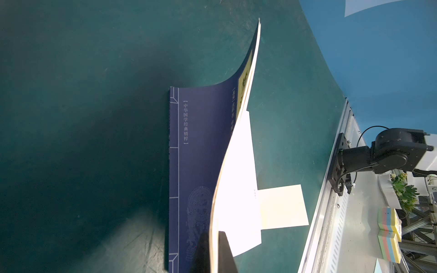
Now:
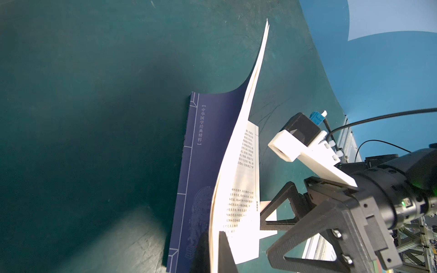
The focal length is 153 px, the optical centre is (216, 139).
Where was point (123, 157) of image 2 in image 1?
[94, 166]
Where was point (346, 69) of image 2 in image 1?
[344, 48]
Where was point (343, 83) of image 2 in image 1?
[341, 64]
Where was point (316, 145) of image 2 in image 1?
moved
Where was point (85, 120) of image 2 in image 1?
[46, 130]
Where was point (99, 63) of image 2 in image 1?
[57, 65]
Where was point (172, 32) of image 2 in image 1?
[143, 23]
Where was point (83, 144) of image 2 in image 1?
[46, 156]
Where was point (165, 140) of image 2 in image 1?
[142, 142]
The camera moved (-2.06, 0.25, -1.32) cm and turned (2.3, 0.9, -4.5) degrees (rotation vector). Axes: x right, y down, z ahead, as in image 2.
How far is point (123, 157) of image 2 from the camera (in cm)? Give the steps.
Match in image 1: (94, 166)
Lens distortion: small
Without the rotation = (94, 166) rotated by (-2.3, -0.9, 4.5) degrees = (87, 163)
Disparity in x = 87 − 123 = -36 px
Pixels from centre = 87 − 216 = -129 px
Depth = (focal length × move right − pixels from centre × move ahead) / disparity = (153 × (-2.06) − (-129) × (-1.32)) / (-36) = (-315.18 − 170.28) / (-36) = -485.46 / (-36) = 13.5 cm
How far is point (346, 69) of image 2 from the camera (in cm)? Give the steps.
Match in image 1: (344, 48)
Lens distortion: small, but non-square pixels can throw off triangulation
Depth by eye ≈ 48.8 cm
